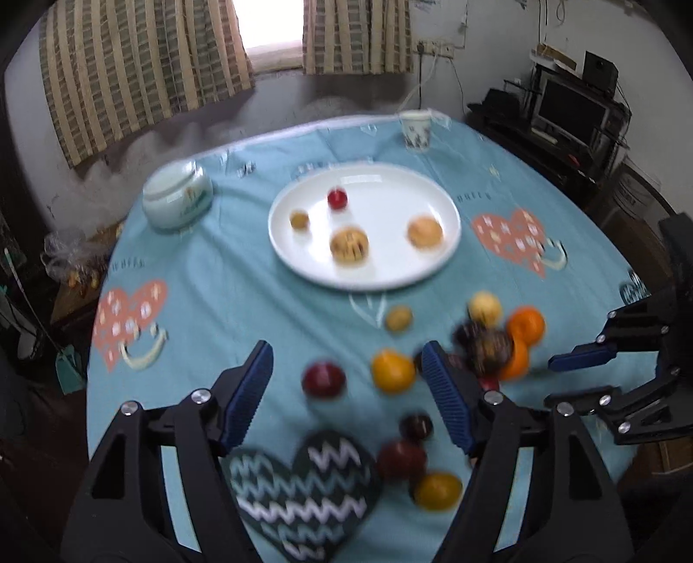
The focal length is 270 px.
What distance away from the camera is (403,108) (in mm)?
1069

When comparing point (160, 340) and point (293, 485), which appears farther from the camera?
point (160, 340)

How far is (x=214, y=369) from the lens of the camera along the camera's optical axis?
235 mm

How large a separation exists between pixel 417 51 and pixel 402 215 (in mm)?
1081

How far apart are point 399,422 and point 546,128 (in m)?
1.725

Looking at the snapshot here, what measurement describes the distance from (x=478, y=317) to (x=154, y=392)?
354mm

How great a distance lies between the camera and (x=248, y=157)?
1.697 feet

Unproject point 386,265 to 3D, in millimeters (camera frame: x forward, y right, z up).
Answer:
(314, 47, 11)

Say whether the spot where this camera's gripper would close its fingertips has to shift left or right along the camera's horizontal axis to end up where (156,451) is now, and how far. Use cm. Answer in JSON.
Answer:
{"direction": "left", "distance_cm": 6.1}

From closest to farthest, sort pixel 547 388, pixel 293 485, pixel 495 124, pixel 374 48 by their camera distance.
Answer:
pixel 293 485 → pixel 547 388 → pixel 374 48 → pixel 495 124

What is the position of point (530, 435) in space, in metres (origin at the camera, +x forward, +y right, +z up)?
(0.057, 0.058, -0.050)

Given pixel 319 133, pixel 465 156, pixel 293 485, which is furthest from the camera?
pixel 319 133

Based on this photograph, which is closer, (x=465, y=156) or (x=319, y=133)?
(x=465, y=156)

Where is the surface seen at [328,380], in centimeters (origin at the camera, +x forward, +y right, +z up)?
(20.6, -1.5, -8.7)

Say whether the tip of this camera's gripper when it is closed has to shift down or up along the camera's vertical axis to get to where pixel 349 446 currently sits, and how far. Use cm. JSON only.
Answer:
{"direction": "down", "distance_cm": 10.9}

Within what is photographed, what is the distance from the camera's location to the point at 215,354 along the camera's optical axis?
0.805 ft

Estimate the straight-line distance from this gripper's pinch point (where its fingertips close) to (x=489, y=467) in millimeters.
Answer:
93

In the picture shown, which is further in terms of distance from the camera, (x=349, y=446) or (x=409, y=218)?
(x=409, y=218)

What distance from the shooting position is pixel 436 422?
20.4 centimetres

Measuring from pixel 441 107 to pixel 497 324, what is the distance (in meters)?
1.290

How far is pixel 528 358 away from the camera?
206mm

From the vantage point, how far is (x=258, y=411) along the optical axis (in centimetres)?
21.1

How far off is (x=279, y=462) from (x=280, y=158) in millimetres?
526

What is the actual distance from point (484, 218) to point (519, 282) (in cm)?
12.4

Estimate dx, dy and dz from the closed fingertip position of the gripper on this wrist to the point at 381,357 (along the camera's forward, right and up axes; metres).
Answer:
(0.090, 0.030, -0.036)

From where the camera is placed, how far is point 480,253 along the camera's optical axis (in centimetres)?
32.8

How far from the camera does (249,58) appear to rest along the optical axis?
0.703 m
